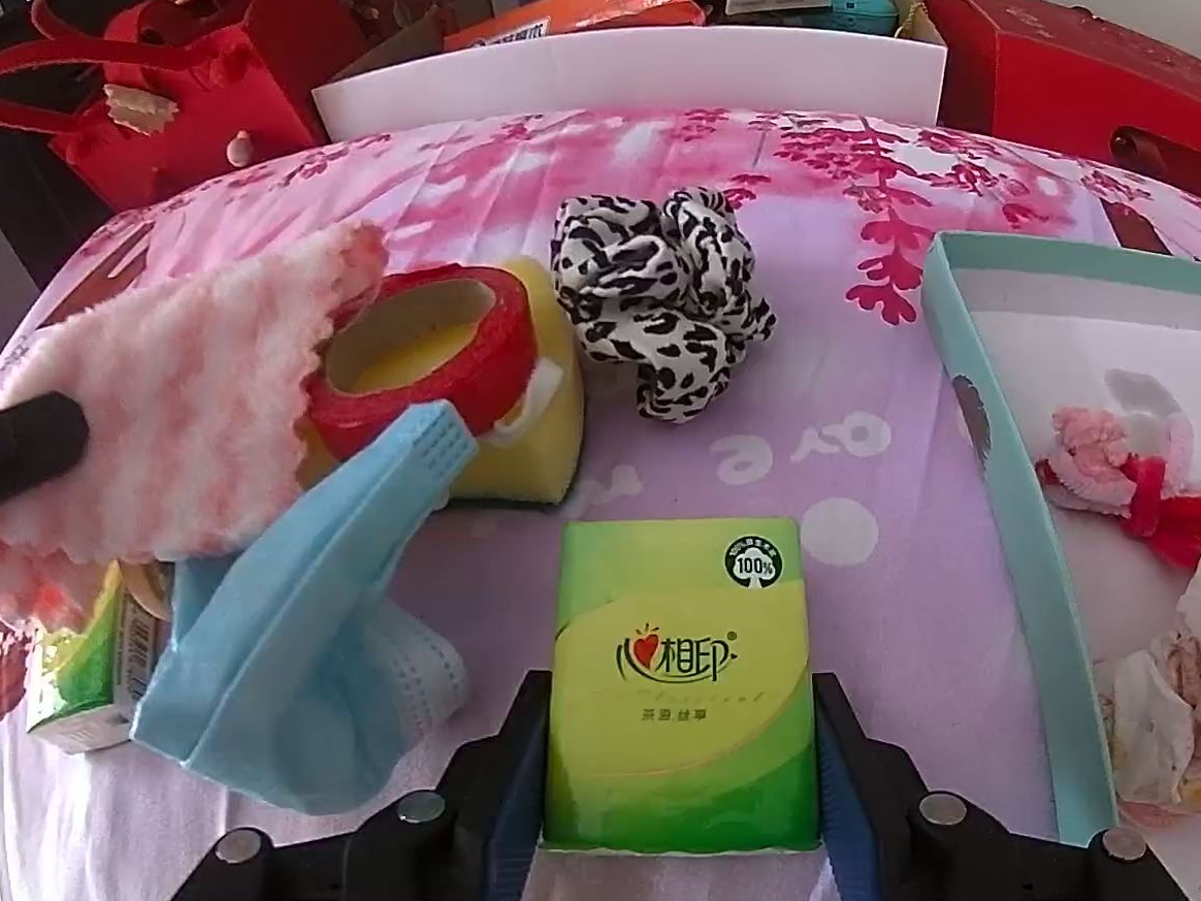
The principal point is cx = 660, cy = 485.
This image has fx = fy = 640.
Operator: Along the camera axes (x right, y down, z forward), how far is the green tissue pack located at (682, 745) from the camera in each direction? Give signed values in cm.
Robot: 0.2, 3.7, 10.2
